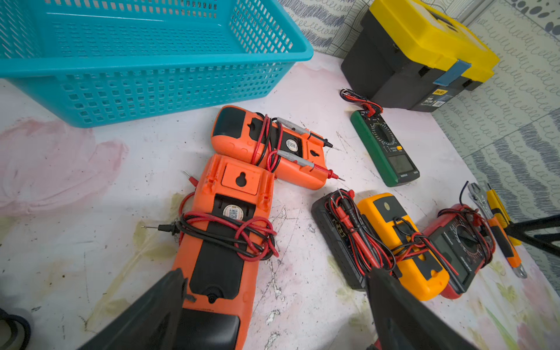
The basket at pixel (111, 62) — how much sideways and how much up or down to line up?
A: right 133 millimetres / down 89 millimetres
B: left 133 millimetres / up 89 millimetres
C: right 133 millimetres / up 89 millimetres
D: left 133 millimetres / down 89 millimetres
B: left 133 millimetres / up 89 millimetres
Checking: how far is the basket from my camera right now?
A: 99 millimetres
B: 158 millimetres
B: 158 millimetres
How far past the fingertips, in the pointing direction, is the orange multimeter at pixel (424, 280)?
A: 155 millimetres
B: 103 millimetres
B: 103 millimetres
Determine how far the end effector tips are from the orange-and-black multimeter at pixel (238, 125).
A: 116 millimetres
B: 197 millimetres
B: 197 millimetres
